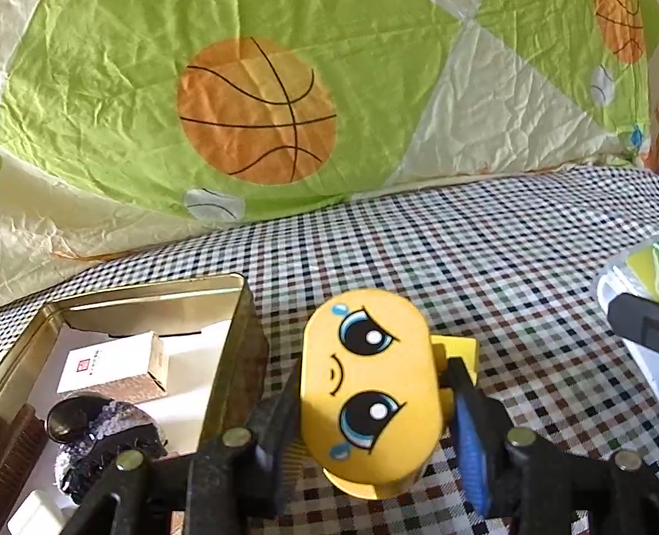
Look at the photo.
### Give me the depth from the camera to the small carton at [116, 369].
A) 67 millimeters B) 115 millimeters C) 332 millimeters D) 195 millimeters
D

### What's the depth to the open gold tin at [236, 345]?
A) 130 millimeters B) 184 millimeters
B

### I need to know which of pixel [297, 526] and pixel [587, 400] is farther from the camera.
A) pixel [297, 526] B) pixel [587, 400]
B

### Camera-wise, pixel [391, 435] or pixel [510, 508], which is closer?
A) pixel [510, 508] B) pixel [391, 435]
A

